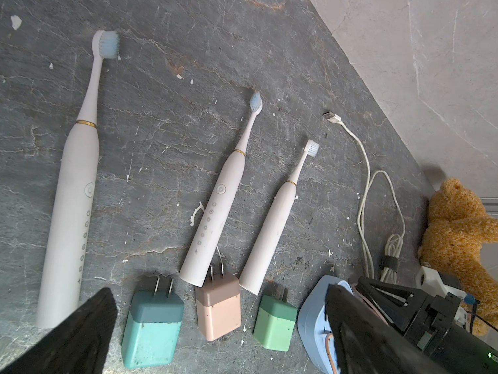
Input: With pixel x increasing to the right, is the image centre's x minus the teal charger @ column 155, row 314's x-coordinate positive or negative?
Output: positive
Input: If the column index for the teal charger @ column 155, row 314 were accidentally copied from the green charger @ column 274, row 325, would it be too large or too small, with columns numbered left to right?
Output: too large
